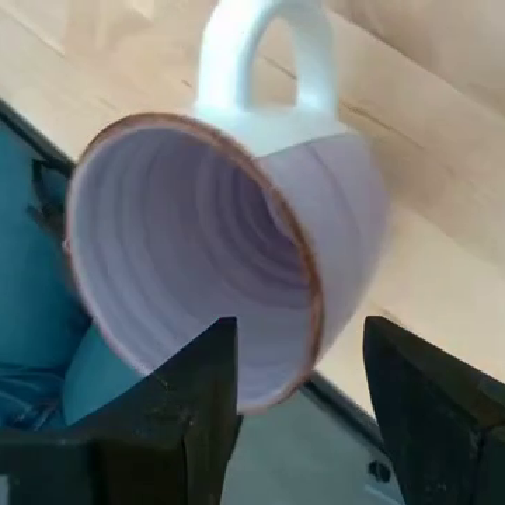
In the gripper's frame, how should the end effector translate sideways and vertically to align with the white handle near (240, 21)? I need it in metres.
Move the gripper 0.016 metres to the left and 0.070 metres up.
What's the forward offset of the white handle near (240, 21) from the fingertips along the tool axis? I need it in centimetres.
2.6 centimetres.
